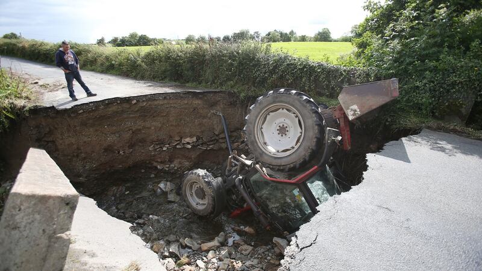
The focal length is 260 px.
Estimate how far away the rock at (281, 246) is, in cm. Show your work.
Edge pixels: (273, 237), (284, 252)
Physical size ≈ 30.1 cm
Apparent size = √((284 − 273)² + (252 − 237)²) = 19 px
Distance from the camera = focal length × physical size / apparent size = 260 × 30.1 / 19 = 411.9 cm
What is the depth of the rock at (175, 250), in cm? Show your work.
Edge pixels: (177, 242), (177, 256)
Physical size ≈ 29.2 cm
Apparent size = 256 − 242 = 14 px
Distance from the camera = focal length × physical size / apparent size = 260 × 29.2 / 14 = 542.3 cm
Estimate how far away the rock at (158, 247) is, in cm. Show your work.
Edge pixels: (151, 246), (165, 246)
Physical size ≈ 27.9 cm
Apparent size = 165 − 151 = 14 px
Distance from the camera = focal length × physical size / apparent size = 260 × 27.9 / 14 = 518.1 cm
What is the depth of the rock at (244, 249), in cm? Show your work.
Edge pixels: (239, 247), (251, 251)
Physical size ≈ 24.6 cm
Apparent size = √((251 − 239)² + (251 − 247)²) = 13 px
Distance from the camera = focal length × physical size / apparent size = 260 × 24.6 / 13 = 492.0 cm
